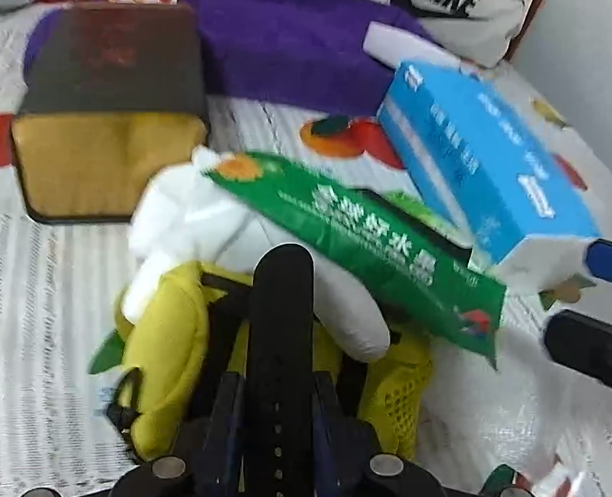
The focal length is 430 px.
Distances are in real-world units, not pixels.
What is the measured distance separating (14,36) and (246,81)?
0.208 meters

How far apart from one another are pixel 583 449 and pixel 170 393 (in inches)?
8.45

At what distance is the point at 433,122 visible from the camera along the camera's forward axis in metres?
0.244

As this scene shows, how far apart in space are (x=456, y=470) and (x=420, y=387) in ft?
0.160

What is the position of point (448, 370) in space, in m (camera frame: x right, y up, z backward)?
(0.066, -0.055, -0.184)

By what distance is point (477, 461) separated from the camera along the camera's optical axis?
0.159 m

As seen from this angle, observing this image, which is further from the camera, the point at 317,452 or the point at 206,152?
the point at 206,152

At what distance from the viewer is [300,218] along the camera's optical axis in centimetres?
15.1

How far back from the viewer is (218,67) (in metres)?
0.251

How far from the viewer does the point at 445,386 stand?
17.9cm

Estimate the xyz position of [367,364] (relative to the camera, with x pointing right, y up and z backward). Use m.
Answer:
(0.021, -0.039, -0.141)

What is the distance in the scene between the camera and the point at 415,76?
256 mm

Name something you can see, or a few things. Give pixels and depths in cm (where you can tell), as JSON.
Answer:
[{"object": "dark tin box", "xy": [114, 92], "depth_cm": 14.2}, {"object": "yellow mesh bag", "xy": [170, 350]}, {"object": "black strap", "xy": [281, 350], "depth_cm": 11.5}, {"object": "purple towel", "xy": [281, 36]}, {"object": "white soft toy", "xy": [205, 224], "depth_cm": 15.2}, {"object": "green packet", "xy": [365, 245], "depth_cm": 15.5}]

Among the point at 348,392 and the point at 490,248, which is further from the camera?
the point at 490,248

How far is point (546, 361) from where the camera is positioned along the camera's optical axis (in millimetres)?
208

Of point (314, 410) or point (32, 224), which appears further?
point (32, 224)

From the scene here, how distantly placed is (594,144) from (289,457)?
74.7cm

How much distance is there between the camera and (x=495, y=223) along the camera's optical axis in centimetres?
20.0
